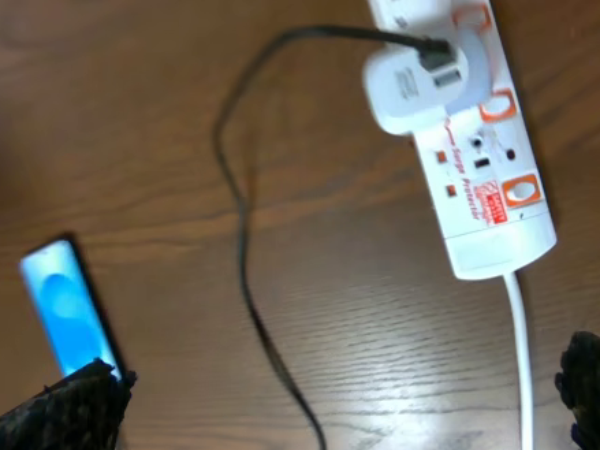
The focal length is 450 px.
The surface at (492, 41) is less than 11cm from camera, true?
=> No
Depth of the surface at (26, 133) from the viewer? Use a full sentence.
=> Seen from the camera, the surface at (26, 133) lies at a depth of 44.3cm.
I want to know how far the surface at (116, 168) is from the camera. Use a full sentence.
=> In camera coordinates, the surface at (116, 168) has a depth of 40.8cm.
